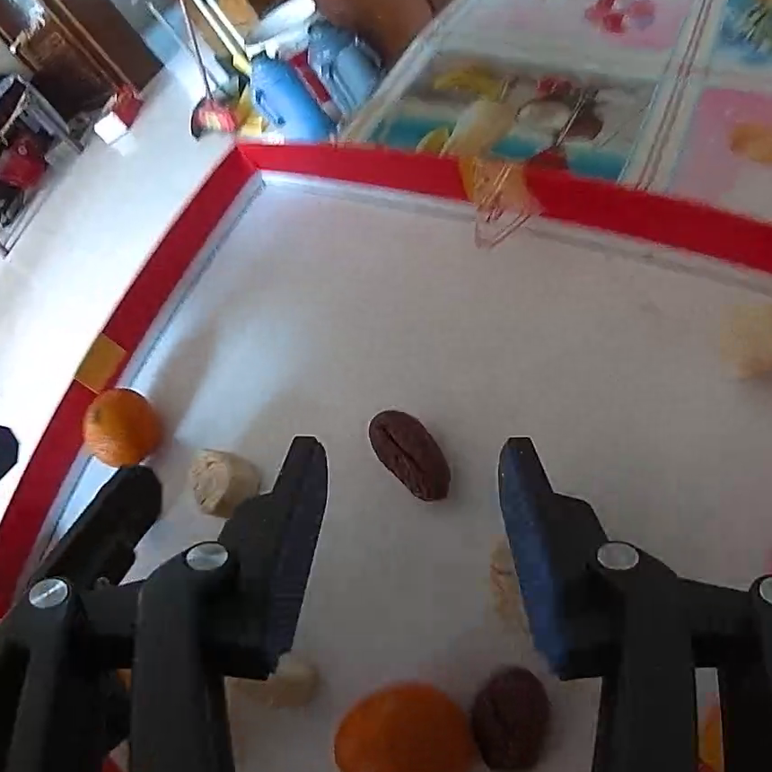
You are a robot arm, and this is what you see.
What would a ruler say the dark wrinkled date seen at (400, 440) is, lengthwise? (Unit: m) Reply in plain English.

The longest measurement of the dark wrinkled date seen at (400, 440) is around 0.032 meters.

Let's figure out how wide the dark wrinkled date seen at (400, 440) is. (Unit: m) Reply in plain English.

The breadth of the dark wrinkled date seen at (400, 440) is about 0.016 meters.

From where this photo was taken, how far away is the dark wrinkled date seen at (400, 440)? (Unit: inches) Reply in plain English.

The dark wrinkled date seen at (400, 440) has a depth from the camera of 6.2 inches.

